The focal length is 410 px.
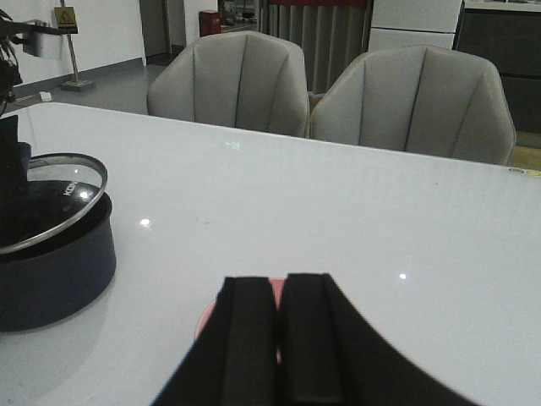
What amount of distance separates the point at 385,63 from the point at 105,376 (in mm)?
989

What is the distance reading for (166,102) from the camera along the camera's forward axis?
1205 millimetres

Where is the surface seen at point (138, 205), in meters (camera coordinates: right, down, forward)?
(-0.204, 0.018, 0.626)

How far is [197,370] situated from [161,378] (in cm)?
32.7

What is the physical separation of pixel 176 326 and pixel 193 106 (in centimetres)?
93.0

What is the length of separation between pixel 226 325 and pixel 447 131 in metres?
1.066

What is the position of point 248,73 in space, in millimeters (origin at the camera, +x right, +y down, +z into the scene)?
(-75, -354, 1215)

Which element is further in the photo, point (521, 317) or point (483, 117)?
point (483, 117)

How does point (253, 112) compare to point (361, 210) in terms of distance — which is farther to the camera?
point (253, 112)

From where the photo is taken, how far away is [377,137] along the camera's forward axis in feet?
3.671

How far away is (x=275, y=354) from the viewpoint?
0.084 metres

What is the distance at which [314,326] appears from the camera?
9.3 cm

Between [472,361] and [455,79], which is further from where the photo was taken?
[455,79]

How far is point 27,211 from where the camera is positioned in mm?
394

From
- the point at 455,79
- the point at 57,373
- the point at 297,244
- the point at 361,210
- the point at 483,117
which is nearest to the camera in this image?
the point at 57,373

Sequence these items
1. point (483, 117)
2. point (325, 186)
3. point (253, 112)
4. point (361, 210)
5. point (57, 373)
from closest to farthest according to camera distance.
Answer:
1. point (57, 373)
2. point (361, 210)
3. point (325, 186)
4. point (483, 117)
5. point (253, 112)

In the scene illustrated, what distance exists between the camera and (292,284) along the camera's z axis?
0.110 meters

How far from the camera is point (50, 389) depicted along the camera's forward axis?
1.147 ft

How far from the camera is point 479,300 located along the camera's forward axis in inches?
18.23

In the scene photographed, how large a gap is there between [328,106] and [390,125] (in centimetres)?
17.8

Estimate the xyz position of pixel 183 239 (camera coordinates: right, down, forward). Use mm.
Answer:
(-119, 60, 549)

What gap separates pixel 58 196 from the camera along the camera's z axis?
42.7cm

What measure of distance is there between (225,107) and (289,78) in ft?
0.769
